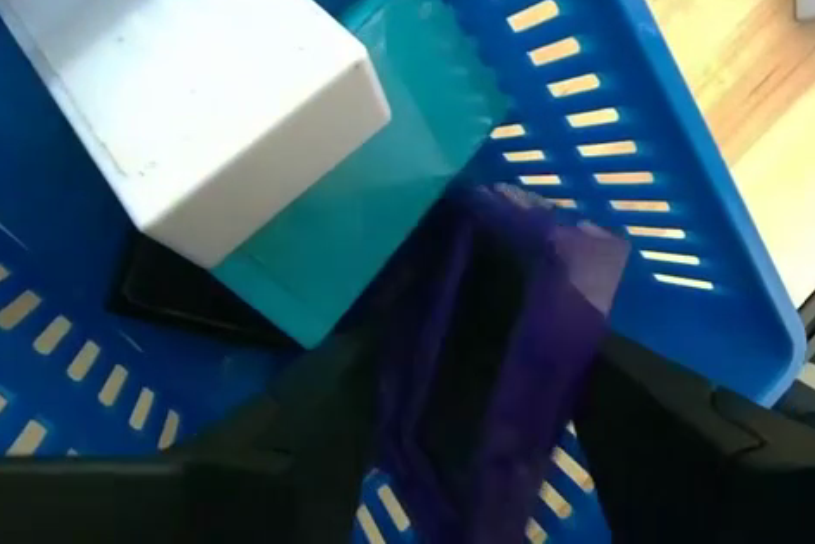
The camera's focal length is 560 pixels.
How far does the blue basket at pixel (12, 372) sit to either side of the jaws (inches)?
left: 3.0 in
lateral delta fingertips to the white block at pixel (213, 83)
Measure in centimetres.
left: 3.7 cm
